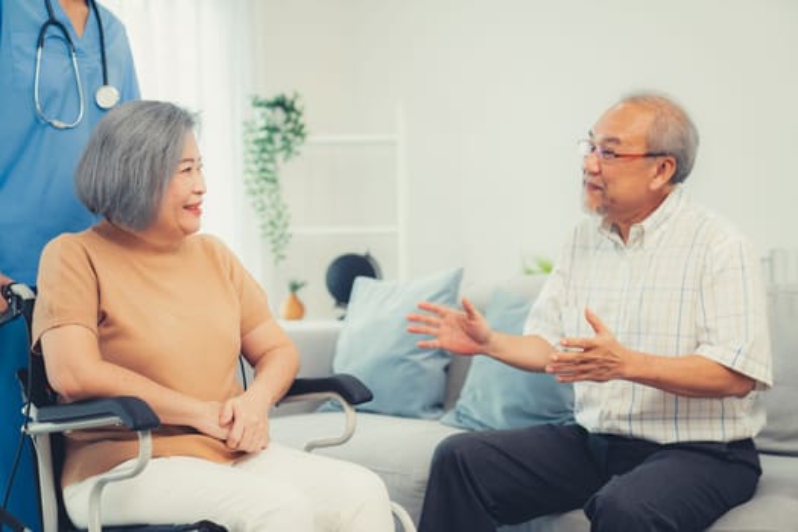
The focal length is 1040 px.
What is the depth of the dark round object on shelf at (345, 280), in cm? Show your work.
Edge pixels: (328, 293), (372, 256)
Actual size: about 23.2 cm
Size in pixels = sqrt((372 - 328)^2 + (293 - 256)^2) = 57 px
Depth = focal length * actual size / size in pixels = 1040 * 23.2 / 57 = 423.3 cm
